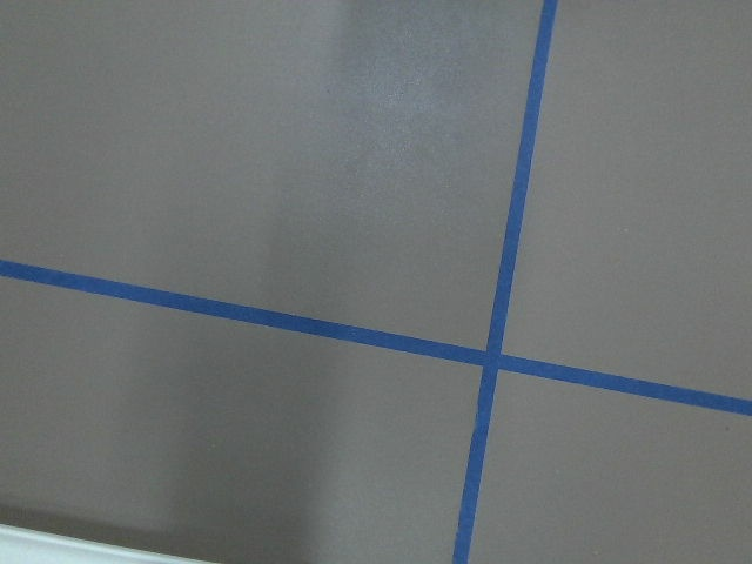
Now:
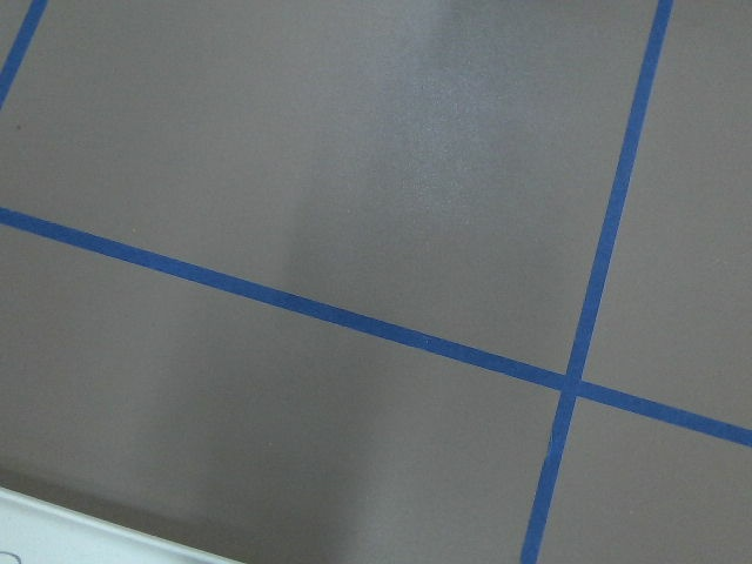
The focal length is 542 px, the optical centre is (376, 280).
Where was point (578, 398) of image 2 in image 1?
[499, 371]
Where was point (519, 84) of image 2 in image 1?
[421, 79]
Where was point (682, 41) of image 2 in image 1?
[570, 26]
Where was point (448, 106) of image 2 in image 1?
[355, 106]
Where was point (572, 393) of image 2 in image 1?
[494, 366]
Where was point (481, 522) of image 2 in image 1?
[419, 495]
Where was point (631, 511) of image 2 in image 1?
[556, 470]
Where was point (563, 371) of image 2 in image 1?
[484, 348]
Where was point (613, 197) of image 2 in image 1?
[518, 180]
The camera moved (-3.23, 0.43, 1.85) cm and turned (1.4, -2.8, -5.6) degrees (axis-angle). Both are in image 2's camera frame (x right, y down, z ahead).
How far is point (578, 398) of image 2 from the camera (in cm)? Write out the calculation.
Same point in image 1: (499, 371)
Lens distortion: small
Without the rotation = (499, 371) rotated by (-1.4, 2.8, 5.6) degrees = (517, 399)
Parallax in x = 517 - 578 = -61 px
Pixels from centre = 517 - 376 = 141 px
Depth = (focal length · move right - pixels from centre · move ahead) / parallax = (542 · (-3.23) - 141 · 1.85) / (-61) = (-1750.66 - 260.85) / (-61) = -2011.51 / (-61) = 33.0 cm
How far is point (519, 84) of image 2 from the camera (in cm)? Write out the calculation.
Same point in image 1: (421, 79)
Lens distortion: small
Without the rotation = (421, 79) rotated by (-1.4, 2.8, 5.6) degrees = (466, 99)
Parallax in x = 466 - 519 = -53 px
Pixels from centre = 466 - 376 = 90 px
Depth = (focal length · move right - pixels from centre · move ahead) / parallax = (542 · (-3.23) - 90 · 1.85) / (-53) = (-1750.66 - 166.5) / (-53) = -1917.16 / (-53) = 36.2 cm
